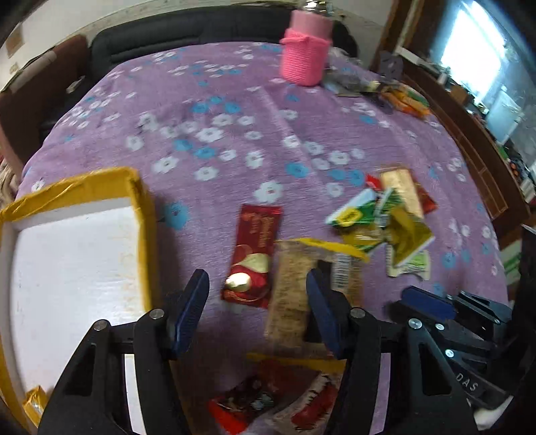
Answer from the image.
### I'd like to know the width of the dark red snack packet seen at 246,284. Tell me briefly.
Best guess: 2.9 cm.

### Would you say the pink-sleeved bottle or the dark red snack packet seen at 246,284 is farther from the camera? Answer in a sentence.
The pink-sleeved bottle is more distant.

